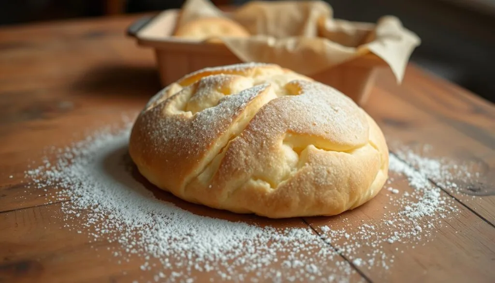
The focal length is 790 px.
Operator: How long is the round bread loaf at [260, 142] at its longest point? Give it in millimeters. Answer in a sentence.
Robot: At its longest, the round bread loaf at [260, 142] measures roughly 190 millimeters.
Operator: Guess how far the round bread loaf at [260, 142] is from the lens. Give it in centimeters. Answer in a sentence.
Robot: The distance from the camera to the round bread loaf at [260, 142] is 57.1 centimeters.
